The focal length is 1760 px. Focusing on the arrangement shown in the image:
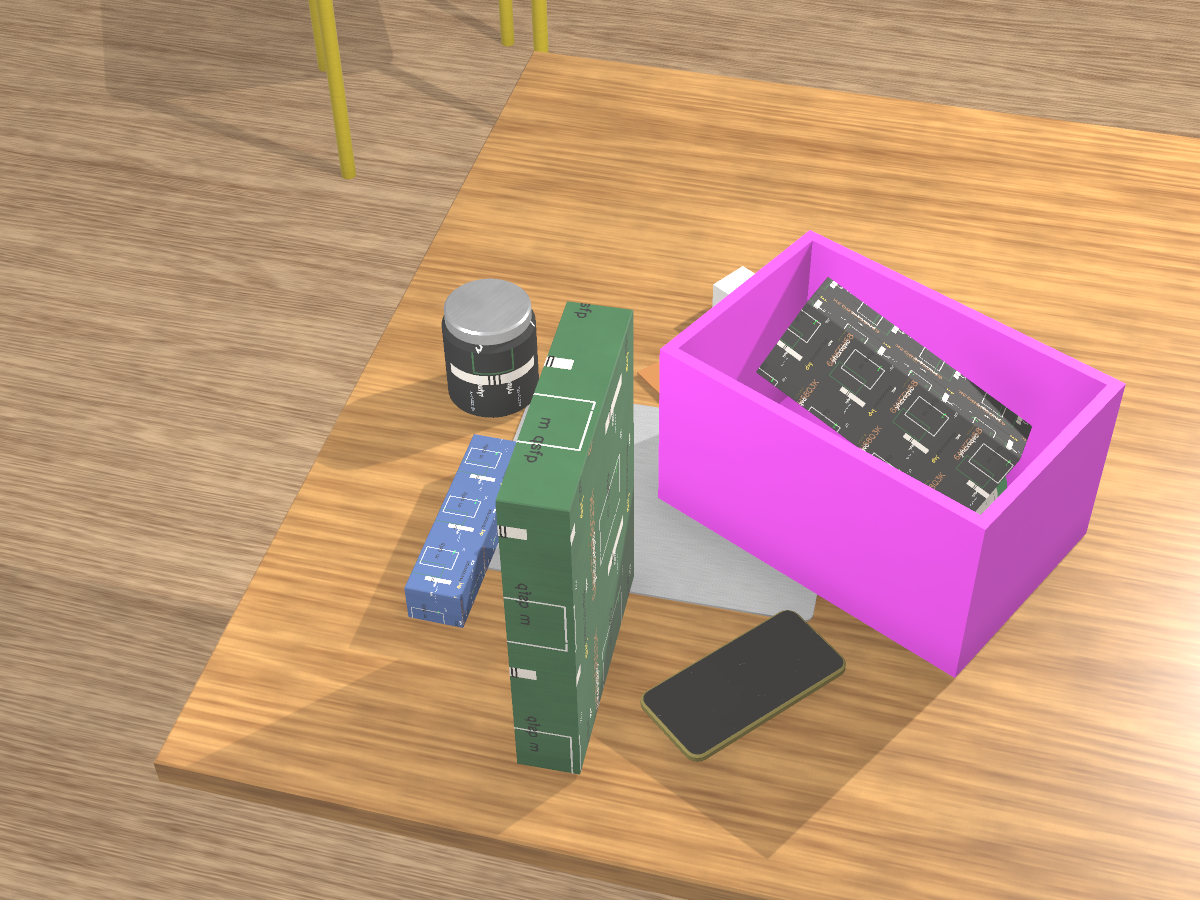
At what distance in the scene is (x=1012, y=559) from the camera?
1339mm

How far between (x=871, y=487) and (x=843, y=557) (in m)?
0.091

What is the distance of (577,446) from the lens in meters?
1.149

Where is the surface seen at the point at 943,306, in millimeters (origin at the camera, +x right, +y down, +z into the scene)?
(278, -116, 1426)

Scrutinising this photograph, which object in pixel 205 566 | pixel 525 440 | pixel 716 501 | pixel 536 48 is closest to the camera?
pixel 525 440

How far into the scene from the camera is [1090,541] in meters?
1.471

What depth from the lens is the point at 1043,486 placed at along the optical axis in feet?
4.303

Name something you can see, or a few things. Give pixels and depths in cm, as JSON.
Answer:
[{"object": "jar", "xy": [490, 348], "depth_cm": 152.3}]

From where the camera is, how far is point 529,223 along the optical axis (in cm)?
179.1

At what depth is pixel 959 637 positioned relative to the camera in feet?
4.387

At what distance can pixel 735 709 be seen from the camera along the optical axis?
134.1 cm

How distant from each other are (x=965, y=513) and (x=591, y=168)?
2.423ft

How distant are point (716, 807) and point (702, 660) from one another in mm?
129

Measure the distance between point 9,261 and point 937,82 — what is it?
181.7cm

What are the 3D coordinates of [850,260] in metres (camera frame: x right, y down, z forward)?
(0.209, -0.158, 1.469)

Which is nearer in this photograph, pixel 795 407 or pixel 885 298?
pixel 885 298

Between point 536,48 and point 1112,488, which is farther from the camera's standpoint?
point 536,48

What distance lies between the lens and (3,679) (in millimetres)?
2487
